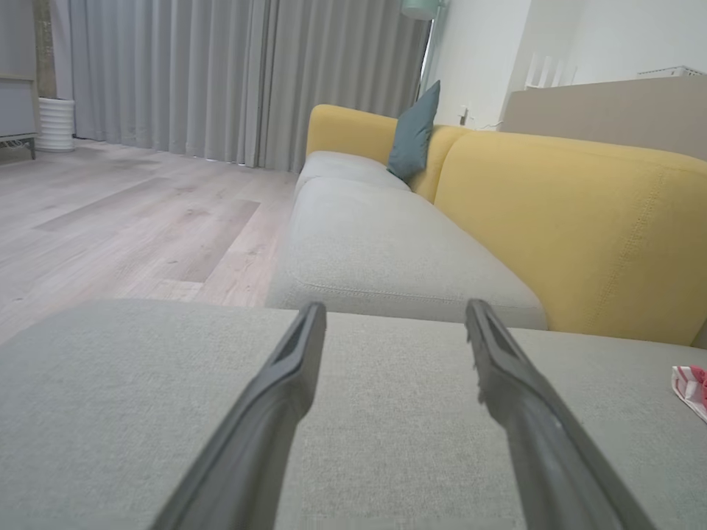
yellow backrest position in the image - <584, 221>
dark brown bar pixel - dark brown bar not visible
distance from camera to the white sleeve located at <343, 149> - no white sleeve visible
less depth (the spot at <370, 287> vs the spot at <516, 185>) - the spot at <370, 287>
